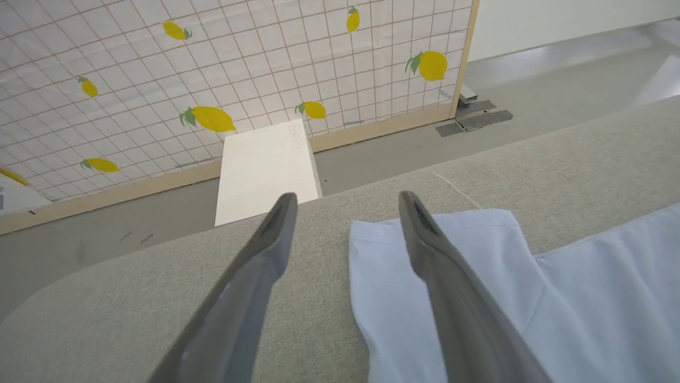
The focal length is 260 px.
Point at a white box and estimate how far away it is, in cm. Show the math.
Pixel: (263, 170)
Endpoints: (219, 182), (313, 156)
Size in pixels = sqrt((313 - 219)^2 + (182 - 156)^2) = 98 px
Real size ≈ 23.7 cm
Depth = focal length * real size / size in pixels = 260 * 23.7 / 98 = 62.9 cm
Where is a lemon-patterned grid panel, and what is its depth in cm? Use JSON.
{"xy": [212, 64], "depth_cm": 57.4}
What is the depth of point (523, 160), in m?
0.267
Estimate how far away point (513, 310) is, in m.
0.171
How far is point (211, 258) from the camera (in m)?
0.248
